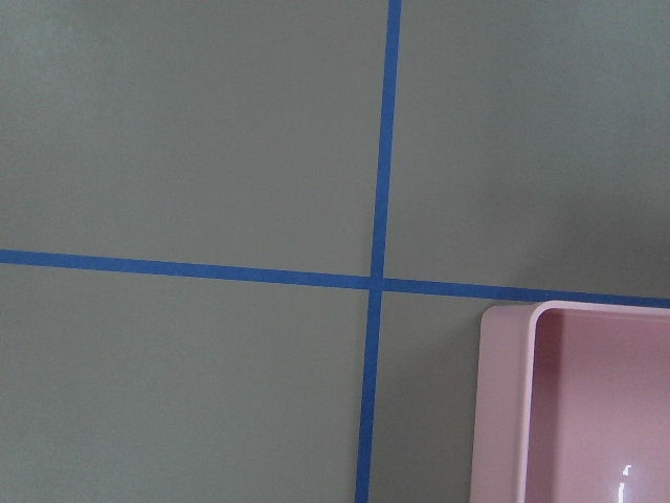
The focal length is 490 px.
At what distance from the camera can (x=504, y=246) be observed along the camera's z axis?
1.222 feet

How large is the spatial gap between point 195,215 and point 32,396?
0.173 metres

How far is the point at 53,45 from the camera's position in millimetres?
358

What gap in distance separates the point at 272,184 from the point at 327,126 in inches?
2.39

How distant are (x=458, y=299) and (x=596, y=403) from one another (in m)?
0.130

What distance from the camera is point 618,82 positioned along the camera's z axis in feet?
1.256

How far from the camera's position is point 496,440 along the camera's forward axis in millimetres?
310

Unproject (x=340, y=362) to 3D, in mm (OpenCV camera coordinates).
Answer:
(4, 80, 362)

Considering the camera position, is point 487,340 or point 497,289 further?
point 497,289

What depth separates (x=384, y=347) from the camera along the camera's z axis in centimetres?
36.4

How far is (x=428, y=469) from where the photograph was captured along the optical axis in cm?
36.3

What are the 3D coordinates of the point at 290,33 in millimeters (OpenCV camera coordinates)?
(-34, -168, 369)

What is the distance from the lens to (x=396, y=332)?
365 mm

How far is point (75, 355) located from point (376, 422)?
0.734ft

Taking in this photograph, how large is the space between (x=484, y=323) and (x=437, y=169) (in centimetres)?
12.1

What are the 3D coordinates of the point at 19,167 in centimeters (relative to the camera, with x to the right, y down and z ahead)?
(-23.0, -6.4, 35.3)

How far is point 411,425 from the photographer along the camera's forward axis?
363 mm

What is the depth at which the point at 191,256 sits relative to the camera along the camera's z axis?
0.358 metres

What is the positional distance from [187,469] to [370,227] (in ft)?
0.724
